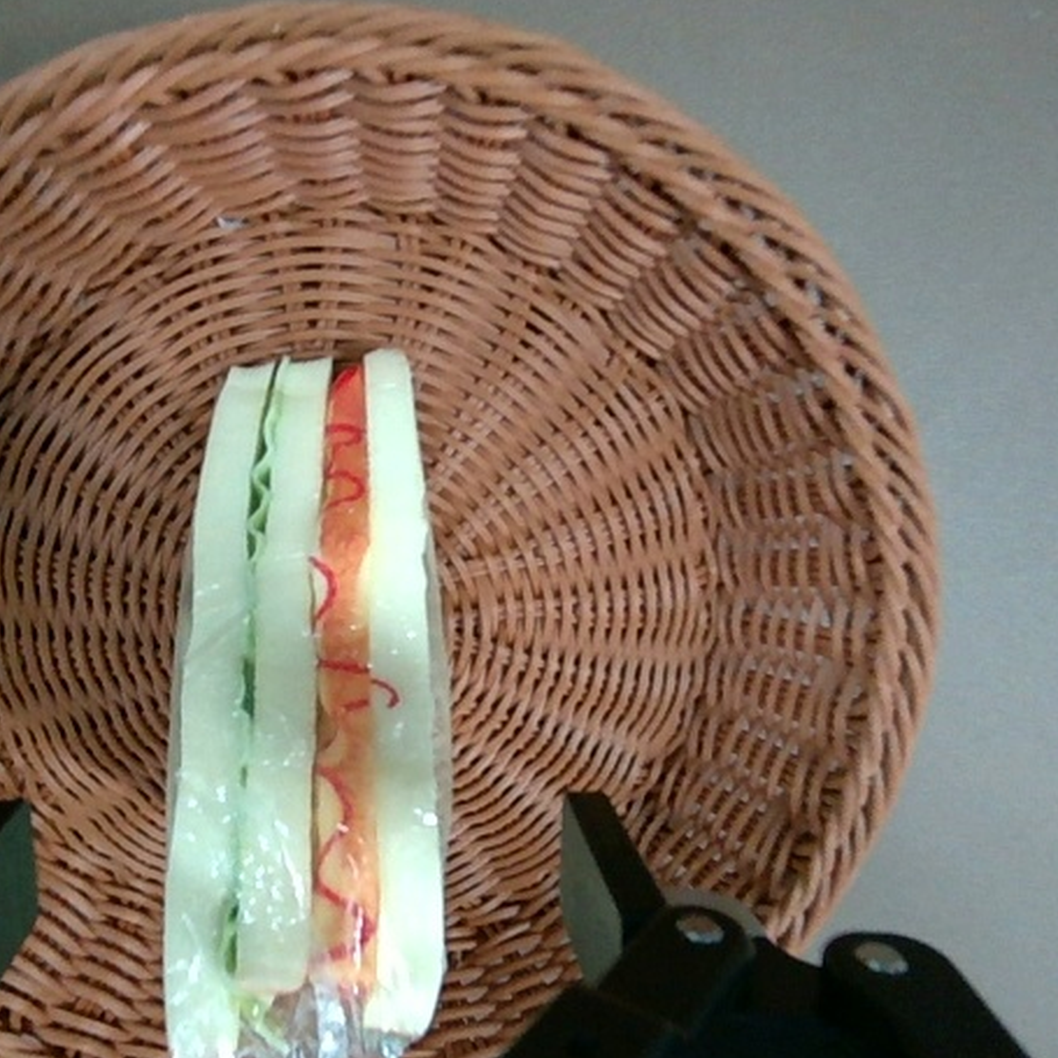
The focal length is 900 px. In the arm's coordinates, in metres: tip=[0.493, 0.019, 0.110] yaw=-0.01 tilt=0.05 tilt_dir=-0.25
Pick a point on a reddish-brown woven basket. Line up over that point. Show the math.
Reddish-brown woven basket: at (694, 415)
Spot straight below the gripper: (354, 793)
Error right in the picture ≈ 0.093 m
Error up in the picture ≈ 0.063 m
Picture right, in the arm's axes = (cos(yaw), sin(yaw)) = (cos(-0.01), sin(-0.01)) = (1.000, -0.010)
Picture up, in the arm's axes = (-sin(yaw), cos(yaw)) = (0.010, 1.000)
Move = error right × picture right + error up × picture up = 0.093 × (1.000, -0.010) + 0.063 × (0.010, 1.000) = (0.094, 0.062) m
New position = tip + move = (0.493, 0.019) + (0.094, 0.062) = (0.587, 0.081) m
Length of the move = √(0.094² + 0.062²) = 0.113 m
Lined up to begin with (within 0.02 m)? 0.113 ≥ 0.02, so no
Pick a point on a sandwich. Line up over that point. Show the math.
Sandwich: at (305, 705)
Spot straight below the gripper: (354, 793)
Error right in the picture ≈ -0.009 m
Error up in the picture ≈ 0.013 m
Picture right, in the arm's axes = (cos(yaw), sin(yaw)) = (cos(-0.01), sin(-0.01)) = (1.000, -0.010)
Picture up, in the arm's axes = (-sin(yaw), cos(yaw)) = (0.010, 1.000)
Move = error right × picture right + error up × picture up = -0.009 × (1.000, -0.010) + 0.013 × (0.010, 1.000) = (-0.009, 0.013) m
New position = tip + move = (0.493, 0.019) + (-0.009, 0.013) = (0.484, 0.032) m
Length of the move = √((-0.009)² + 0.013²) = 0.016 m
Lined up to begin with (within 0.02 m)? 0.016 < 0.02, so yes
